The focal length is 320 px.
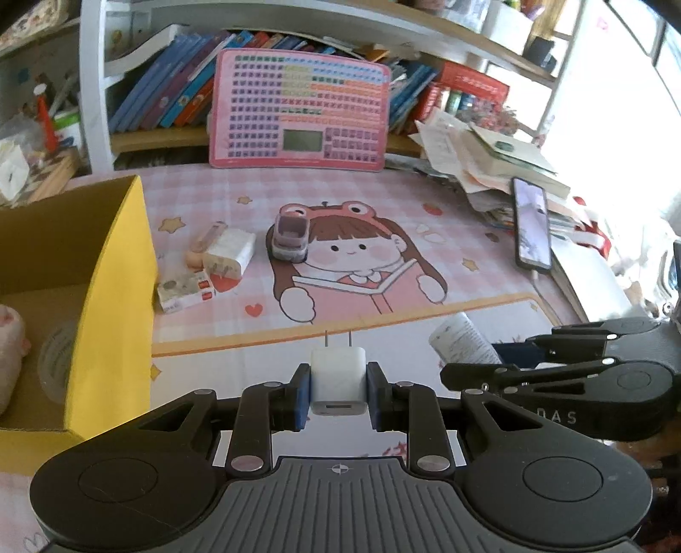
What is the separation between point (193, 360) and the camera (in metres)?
0.246

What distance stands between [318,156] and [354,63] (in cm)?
19.7

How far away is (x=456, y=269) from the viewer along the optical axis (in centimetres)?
41.1

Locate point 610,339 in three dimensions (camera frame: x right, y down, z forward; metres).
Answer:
(0.167, 0.028, 0.143)

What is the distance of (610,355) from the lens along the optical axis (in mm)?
133

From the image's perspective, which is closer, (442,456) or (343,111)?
(442,456)

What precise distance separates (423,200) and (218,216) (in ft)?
1.130

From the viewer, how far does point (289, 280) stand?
333 millimetres

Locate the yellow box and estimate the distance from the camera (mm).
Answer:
(115, 276), 168 mm

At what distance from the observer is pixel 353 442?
229 millimetres

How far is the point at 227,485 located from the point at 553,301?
0.506 metres

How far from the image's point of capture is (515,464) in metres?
0.054

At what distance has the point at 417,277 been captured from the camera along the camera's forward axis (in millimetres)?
380

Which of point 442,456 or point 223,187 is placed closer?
point 442,456

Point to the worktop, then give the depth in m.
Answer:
(425, 238), 0.448 m

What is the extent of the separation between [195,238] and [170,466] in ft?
1.128

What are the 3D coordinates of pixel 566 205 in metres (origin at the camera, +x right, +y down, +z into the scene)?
(0.435, -0.170, 0.486)

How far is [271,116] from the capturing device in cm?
46.9

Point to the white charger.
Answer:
(339,378)
